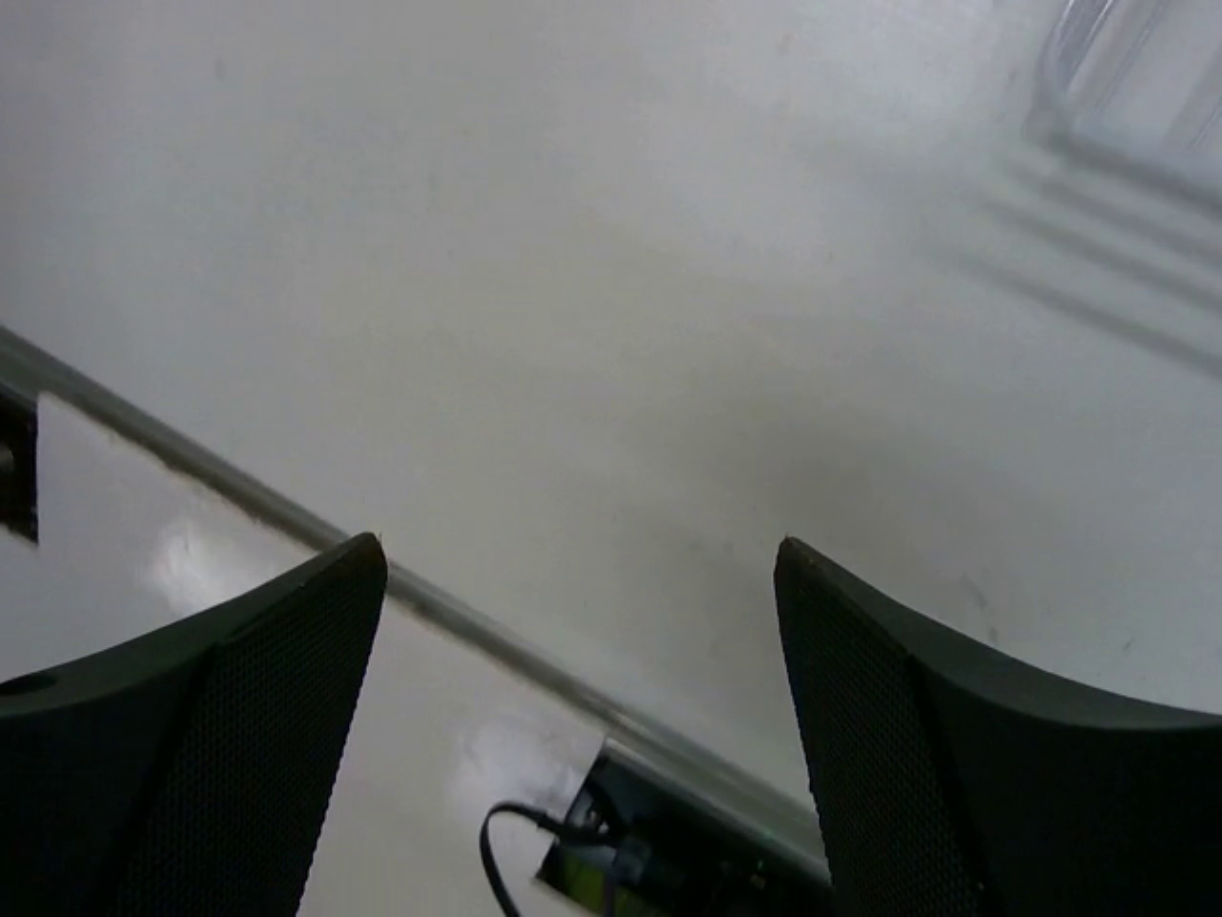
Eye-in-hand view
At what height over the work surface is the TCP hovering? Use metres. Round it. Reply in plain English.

I'd estimate 0.18 metres.

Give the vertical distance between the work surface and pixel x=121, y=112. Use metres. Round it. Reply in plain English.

Its height is 0.00 metres.

